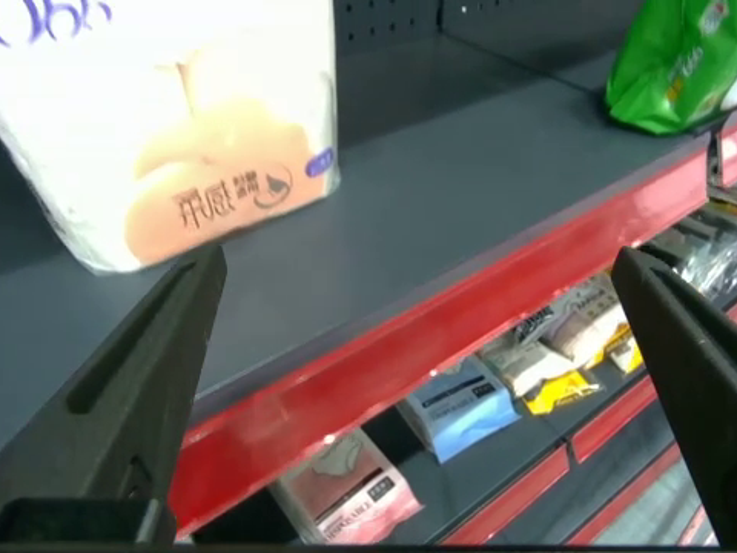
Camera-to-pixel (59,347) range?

Maybe 24 centimeters.

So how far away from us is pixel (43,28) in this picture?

Roughly 19 centimeters from the viewpoint.

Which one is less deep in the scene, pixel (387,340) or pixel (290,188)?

Pixel (387,340), I think.

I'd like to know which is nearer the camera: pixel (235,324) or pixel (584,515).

I'd say pixel (235,324).

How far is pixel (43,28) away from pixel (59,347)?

The distance is about 14 centimeters.

